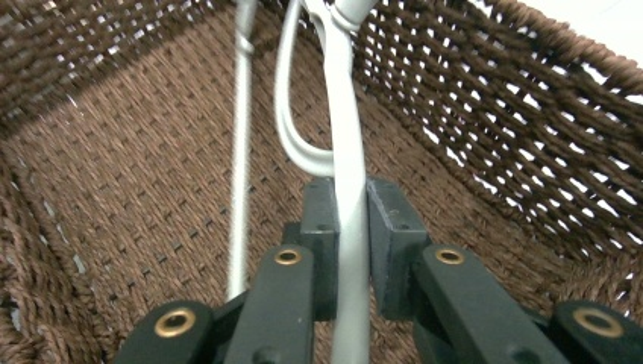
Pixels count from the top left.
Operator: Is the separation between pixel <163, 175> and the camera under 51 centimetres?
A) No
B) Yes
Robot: B
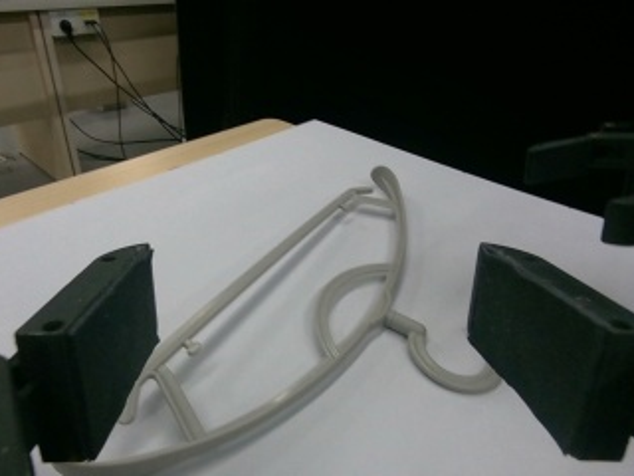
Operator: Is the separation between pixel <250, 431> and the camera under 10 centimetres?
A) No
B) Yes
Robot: A
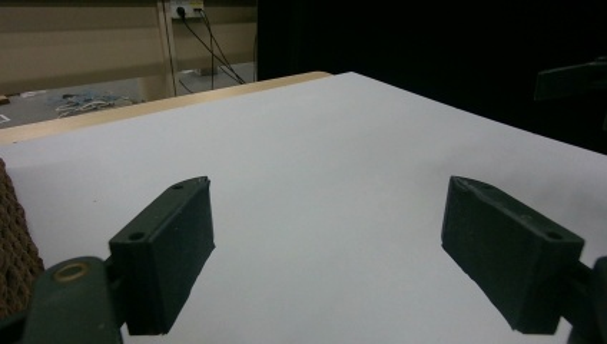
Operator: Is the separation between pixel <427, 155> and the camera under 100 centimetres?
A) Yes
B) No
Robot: A
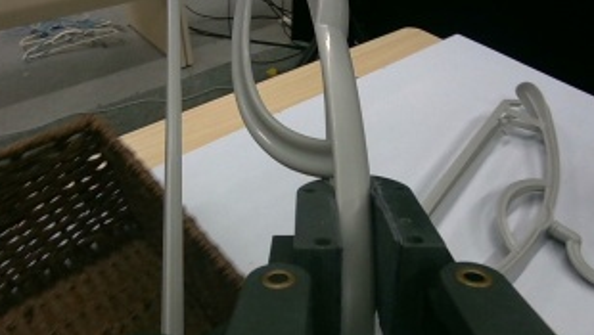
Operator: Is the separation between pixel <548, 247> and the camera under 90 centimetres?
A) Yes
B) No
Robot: A
